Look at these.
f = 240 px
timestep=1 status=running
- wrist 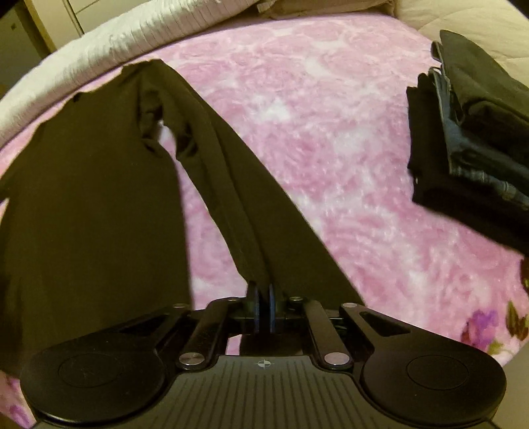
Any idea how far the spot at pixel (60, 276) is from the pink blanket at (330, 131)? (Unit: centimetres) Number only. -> 39.2
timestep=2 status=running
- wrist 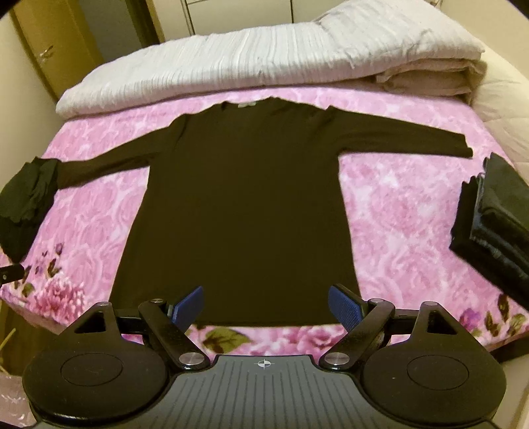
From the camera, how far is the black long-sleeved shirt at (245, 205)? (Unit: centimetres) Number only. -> 52.8
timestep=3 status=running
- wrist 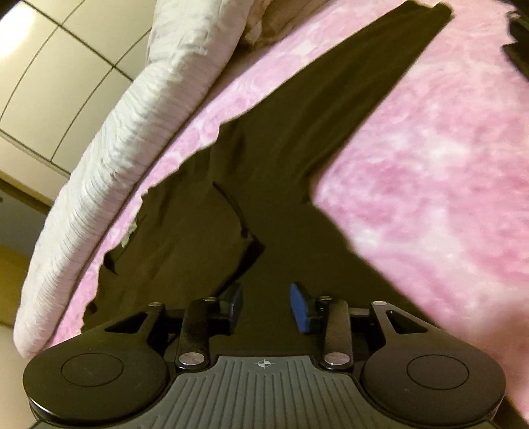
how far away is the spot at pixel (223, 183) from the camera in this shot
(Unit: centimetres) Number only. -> 31.6
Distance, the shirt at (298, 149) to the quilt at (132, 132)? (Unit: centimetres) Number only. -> 36.9
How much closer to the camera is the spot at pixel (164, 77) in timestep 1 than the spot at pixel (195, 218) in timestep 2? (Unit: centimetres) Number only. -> 16.6
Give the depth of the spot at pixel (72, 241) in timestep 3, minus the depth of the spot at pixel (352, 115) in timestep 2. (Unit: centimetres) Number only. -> -13.5
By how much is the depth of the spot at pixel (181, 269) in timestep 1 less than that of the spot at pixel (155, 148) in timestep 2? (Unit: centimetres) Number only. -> 44.1
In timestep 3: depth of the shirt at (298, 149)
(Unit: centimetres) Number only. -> 28.3
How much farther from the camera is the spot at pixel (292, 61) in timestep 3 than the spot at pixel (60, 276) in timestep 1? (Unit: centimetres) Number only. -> 13.8
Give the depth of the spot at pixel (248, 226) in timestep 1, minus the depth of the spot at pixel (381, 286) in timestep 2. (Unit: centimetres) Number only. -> -20.9
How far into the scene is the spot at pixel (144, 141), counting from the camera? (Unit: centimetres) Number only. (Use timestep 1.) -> 30.2
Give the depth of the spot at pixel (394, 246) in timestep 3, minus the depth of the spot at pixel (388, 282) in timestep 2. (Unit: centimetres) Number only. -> -21.7
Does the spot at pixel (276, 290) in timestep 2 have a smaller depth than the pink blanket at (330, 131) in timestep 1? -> no
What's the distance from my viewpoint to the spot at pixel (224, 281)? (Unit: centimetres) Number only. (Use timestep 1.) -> 21.3
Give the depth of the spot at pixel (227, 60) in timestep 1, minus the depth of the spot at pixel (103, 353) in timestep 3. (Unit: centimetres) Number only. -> 35.5
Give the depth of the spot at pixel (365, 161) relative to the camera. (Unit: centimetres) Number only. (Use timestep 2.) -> 55.9
